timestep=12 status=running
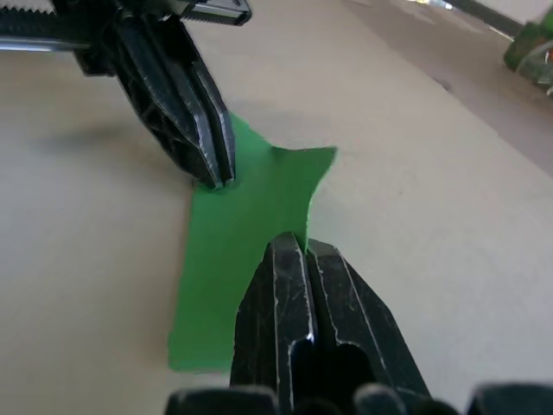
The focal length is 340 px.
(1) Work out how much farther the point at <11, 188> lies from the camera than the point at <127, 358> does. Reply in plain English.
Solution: Along the optical axis, the point at <11, 188> lies beyond the point at <127, 358> by 1.0 in.
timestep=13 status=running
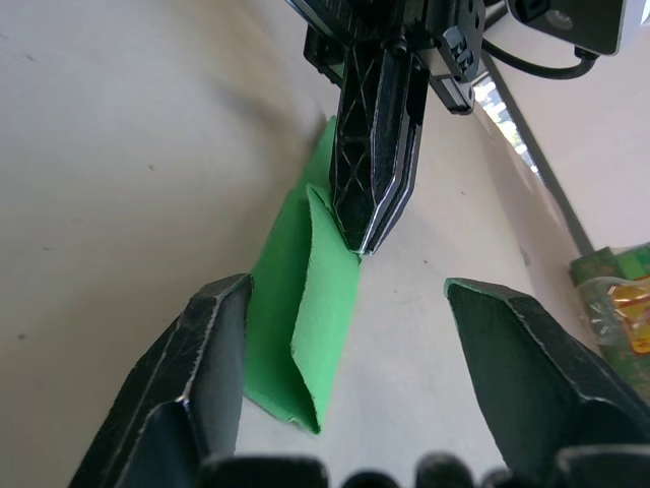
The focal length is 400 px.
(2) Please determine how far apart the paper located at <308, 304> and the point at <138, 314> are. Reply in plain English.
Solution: Taking depth into account, the paper located at <308, 304> and the point at <138, 314> are 1.9 in apart.
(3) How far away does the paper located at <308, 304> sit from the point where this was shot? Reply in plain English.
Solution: From where the picture was taken, the paper located at <308, 304> is about 4.5 in away.
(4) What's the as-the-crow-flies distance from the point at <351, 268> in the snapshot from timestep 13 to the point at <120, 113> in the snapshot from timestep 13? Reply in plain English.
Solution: Going straight from the point at <351, 268> in the snapshot from timestep 13 to the point at <120, 113> in the snapshot from timestep 13 covers 3.4 in.
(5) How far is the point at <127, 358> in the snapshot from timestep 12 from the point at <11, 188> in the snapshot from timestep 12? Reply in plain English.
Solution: Between the point at <127, 358> in the snapshot from timestep 12 and the point at <11, 188> in the snapshot from timestep 12, the distance is 2.8 in.
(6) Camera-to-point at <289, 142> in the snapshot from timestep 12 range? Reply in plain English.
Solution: The point at <289, 142> in the snapshot from timestep 12 sits 7.0 in from the camera.
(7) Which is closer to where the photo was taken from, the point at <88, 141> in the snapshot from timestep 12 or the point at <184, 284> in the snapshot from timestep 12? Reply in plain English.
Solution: In the depth comparison of the point at <88, 141> in the snapshot from timestep 12 and the point at <184, 284> in the snapshot from timestep 12, the closer one is the point at <184, 284> in the snapshot from timestep 12.
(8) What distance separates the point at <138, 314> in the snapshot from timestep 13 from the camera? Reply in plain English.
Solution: Measured from the camera, the point at <138, 314> in the snapshot from timestep 13 is 3.2 in away.
